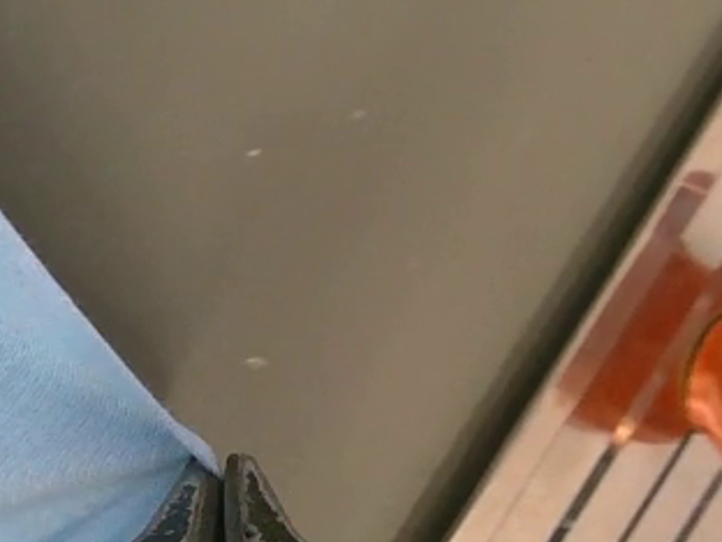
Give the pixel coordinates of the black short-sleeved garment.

The camera can't see the black short-sleeved garment from here.

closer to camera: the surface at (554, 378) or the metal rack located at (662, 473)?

the surface at (554, 378)

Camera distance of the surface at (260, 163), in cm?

17.0 cm

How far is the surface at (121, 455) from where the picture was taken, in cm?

15.4 cm

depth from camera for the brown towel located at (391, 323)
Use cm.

I can't spot any brown towel.

